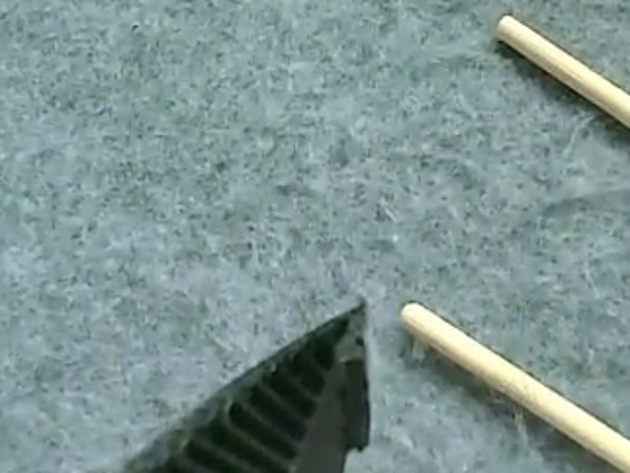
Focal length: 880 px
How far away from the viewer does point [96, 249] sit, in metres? 0.202 m
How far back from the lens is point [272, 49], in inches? 8.2 in
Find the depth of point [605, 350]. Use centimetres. 17.4 cm
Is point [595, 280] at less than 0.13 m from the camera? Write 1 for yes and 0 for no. 0
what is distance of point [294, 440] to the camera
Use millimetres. 106 mm
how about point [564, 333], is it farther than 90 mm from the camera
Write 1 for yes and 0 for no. 1
